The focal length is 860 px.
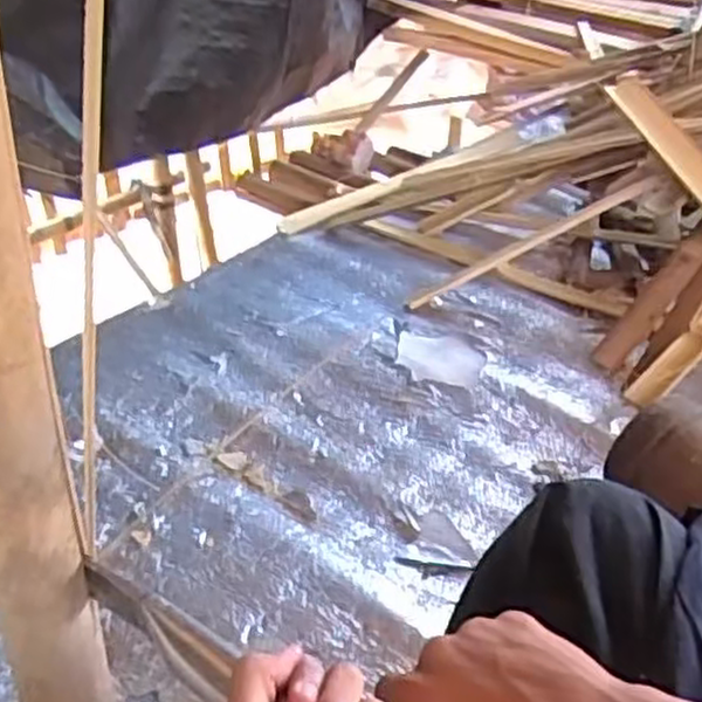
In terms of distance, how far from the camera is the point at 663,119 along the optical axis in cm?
107.9

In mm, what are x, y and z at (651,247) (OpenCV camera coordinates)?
(390, -135, 1131)

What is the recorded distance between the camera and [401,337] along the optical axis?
0.97m

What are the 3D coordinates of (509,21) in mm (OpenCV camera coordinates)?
(329, -686, 1798)

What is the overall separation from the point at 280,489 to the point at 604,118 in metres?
0.70

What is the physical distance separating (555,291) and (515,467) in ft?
1.07

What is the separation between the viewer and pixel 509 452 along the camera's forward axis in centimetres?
83.6

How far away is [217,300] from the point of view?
1.02m

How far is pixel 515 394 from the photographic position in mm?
897

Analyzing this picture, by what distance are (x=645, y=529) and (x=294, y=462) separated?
1.259ft

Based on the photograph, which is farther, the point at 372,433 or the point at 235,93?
the point at 235,93

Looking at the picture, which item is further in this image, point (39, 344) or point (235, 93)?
point (235, 93)

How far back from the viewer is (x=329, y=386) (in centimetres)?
90.8

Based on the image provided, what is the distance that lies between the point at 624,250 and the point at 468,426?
42.3cm

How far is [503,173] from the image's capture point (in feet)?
3.78

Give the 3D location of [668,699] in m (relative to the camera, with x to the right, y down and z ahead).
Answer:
(0.147, 0.162, 0.404)

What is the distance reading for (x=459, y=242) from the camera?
3.858 feet

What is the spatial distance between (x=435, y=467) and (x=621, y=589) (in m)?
0.35

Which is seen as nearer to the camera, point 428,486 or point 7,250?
point 7,250

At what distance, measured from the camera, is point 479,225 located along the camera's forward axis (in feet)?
3.98

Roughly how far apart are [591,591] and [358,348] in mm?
507

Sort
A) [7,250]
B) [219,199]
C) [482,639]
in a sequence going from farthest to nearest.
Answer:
[219,199], [482,639], [7,250]

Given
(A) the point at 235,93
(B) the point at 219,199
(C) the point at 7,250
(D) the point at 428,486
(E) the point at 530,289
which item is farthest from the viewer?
(B) the point at 219,199
